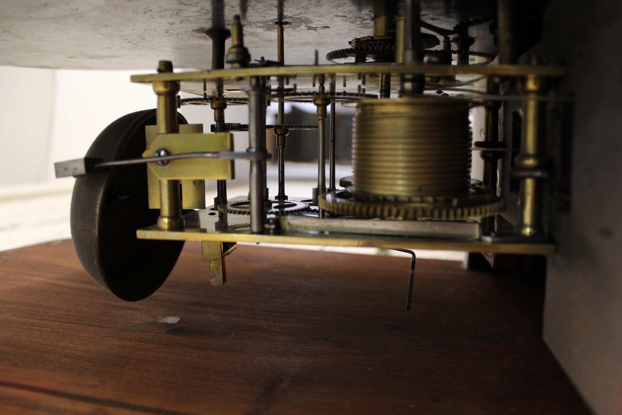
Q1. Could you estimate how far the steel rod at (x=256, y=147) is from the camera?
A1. 32.7 cm

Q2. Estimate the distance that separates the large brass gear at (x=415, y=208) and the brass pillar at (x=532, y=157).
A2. 4.8 cm

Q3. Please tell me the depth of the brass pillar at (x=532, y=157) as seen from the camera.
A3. 31.2 cm

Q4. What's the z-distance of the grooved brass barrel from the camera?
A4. 32.4 cm

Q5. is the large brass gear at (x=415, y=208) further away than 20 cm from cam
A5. Yep

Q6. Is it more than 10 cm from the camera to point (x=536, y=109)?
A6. Yep

